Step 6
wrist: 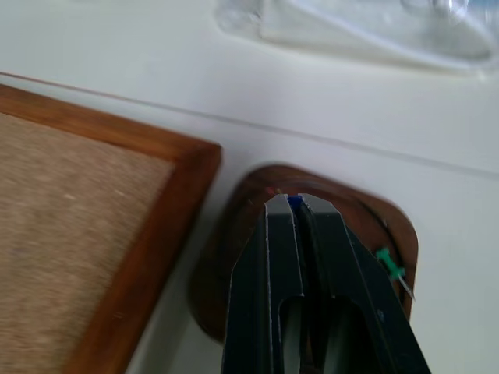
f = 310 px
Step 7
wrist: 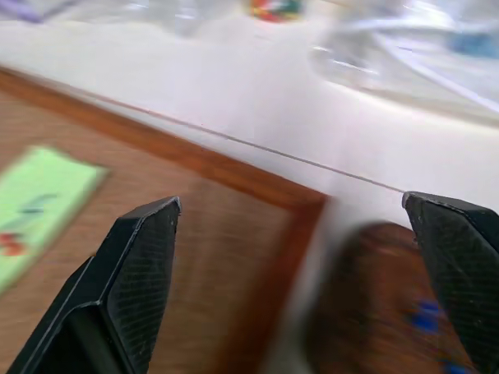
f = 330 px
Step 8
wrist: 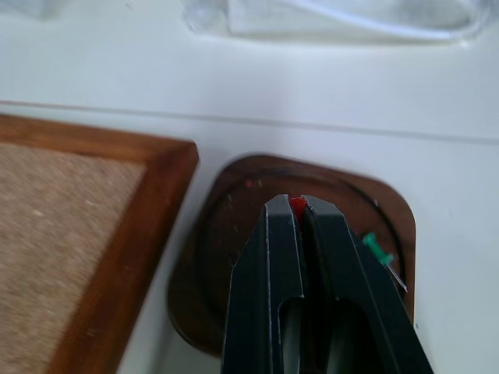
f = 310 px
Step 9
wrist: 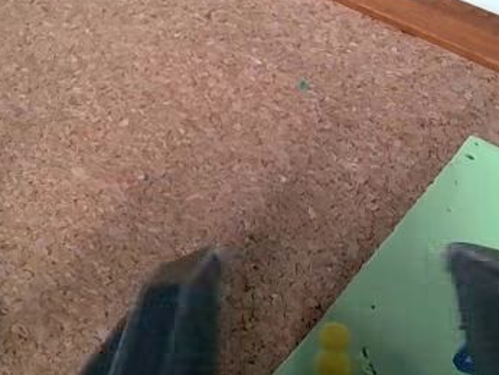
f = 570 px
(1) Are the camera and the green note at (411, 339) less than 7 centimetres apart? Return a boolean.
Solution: False
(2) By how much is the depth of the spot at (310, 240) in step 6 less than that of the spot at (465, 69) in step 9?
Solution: 8.4 centimetres
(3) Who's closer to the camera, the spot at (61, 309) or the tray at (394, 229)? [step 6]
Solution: The spot at (61, 309)
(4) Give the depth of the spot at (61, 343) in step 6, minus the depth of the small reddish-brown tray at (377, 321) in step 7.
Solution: -2.6 centimetres
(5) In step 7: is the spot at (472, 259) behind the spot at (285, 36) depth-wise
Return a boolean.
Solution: False
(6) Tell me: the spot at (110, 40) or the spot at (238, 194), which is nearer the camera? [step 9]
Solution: The spot at (238, 194)
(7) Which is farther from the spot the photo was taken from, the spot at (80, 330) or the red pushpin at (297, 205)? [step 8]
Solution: The spot at (80, 330)
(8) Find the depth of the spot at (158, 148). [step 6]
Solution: 16.9 centimetres
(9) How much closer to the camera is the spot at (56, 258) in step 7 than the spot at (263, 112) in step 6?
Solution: 5.6 centimetres
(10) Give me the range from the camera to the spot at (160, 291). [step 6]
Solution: 13.1 centimetres
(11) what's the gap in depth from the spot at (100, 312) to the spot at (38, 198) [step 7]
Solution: 11.9 centimetres
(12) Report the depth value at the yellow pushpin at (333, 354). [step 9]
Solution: 10.7 centimetres
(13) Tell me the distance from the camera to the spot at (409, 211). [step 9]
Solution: 12.7 centimetres
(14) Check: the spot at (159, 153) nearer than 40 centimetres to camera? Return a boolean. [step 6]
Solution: True
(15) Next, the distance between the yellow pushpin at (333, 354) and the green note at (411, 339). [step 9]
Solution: 1.6 centimetres
